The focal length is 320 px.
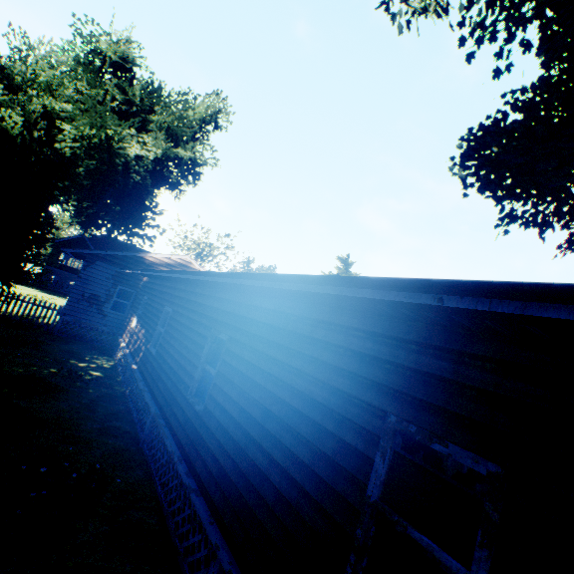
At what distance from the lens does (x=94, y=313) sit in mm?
17983

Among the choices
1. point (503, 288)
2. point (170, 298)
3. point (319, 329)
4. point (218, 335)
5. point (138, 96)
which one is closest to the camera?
point (503, 288)

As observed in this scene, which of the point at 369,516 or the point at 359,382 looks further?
the point at 359,382

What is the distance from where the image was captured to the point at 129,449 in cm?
811

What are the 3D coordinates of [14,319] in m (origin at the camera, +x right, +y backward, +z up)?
(-13.97, -16.07, -1.65)

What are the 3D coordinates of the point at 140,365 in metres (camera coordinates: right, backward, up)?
(-5.34, -11.56, -2.83)

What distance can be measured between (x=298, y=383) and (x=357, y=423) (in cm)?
112

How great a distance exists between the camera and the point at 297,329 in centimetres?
479

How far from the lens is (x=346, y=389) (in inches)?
145

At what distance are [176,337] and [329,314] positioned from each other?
6318 mm

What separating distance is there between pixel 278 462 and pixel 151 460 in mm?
5110

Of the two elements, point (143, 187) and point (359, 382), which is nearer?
point (359, 382)

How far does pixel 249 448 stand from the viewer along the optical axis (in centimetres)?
471

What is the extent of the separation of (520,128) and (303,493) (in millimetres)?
20650

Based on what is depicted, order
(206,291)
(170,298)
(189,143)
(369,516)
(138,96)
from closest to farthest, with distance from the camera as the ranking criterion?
(369,516) < (206,291) < (170,298) < (138,96) < (189,143)

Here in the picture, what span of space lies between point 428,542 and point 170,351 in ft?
26.4

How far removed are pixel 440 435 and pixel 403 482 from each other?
8638mm

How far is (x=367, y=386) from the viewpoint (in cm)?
347

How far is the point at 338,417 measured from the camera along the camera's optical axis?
363 cm

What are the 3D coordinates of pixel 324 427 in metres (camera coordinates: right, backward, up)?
(0.43, -3.74, -1.61)

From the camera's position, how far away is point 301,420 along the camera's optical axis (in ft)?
13.4

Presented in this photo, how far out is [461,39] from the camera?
14031mm

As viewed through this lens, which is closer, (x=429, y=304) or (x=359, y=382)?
(x=429, y=304)
